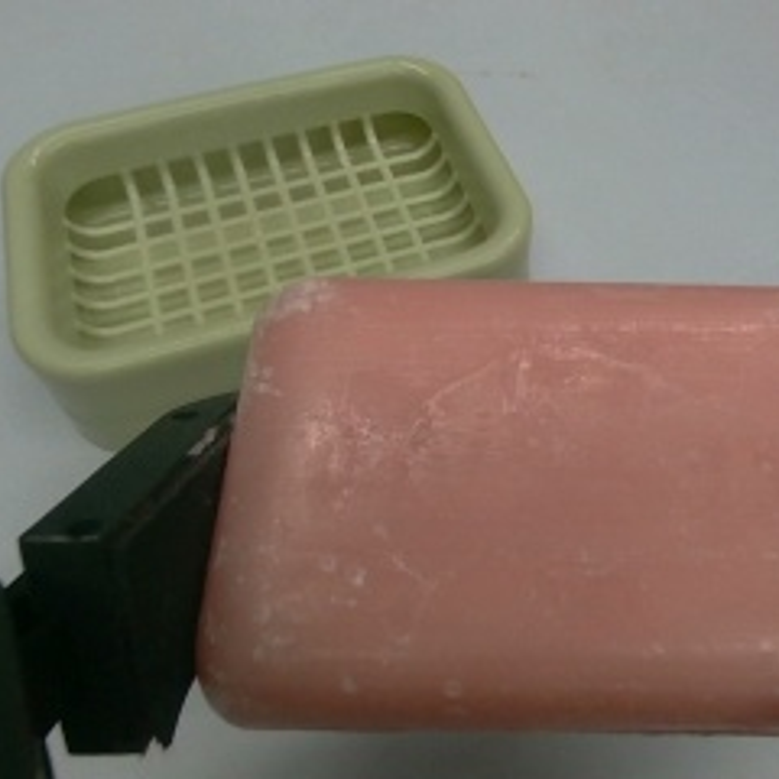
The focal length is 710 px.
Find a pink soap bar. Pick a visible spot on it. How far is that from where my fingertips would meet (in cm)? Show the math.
Where the fingertips would meet: pixel (534, 436), depth ≈ 11.4 cm
Pink soap bar: pixel (563, 527), depth ≈ 6.4 cm
Ahead = object depth − fingertip depth = 6.4 − 11.4 = -5.0 cm
Right of the fingertips ≈ -0.2 cm
Down from the fingertips ≈ 0.5 cm
Distance = √(ahead² + right² + down²) = √((-5.0)² + (-0.2)² + 0.5²) = 5.0 cm
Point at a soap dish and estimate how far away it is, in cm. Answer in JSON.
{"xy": [202, 199], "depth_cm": 19.8}
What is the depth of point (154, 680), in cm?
6.3
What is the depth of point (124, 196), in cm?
19.6
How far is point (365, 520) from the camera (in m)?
0.064
